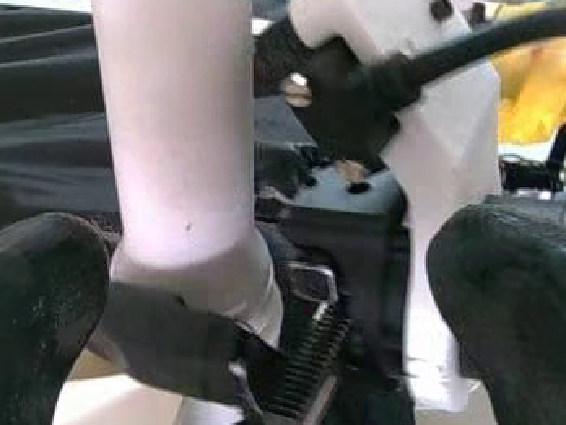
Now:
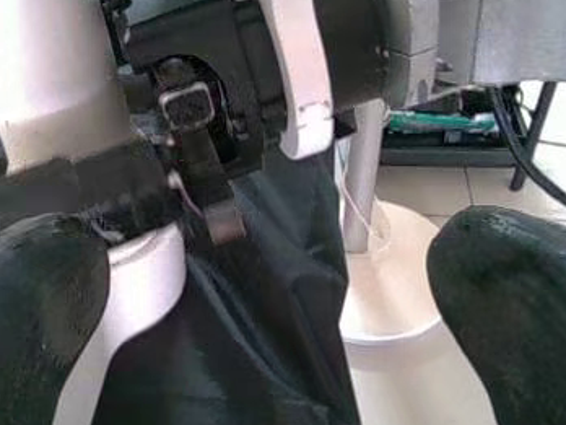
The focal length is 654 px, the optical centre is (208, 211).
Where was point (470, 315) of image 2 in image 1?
on the gripper
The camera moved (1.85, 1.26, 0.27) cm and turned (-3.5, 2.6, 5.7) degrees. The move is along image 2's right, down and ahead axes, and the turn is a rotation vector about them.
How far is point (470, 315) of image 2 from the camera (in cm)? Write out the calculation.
Same point in image 1: it moves with the camera, so can't triangulate
Depth ≈ 8.9 cm
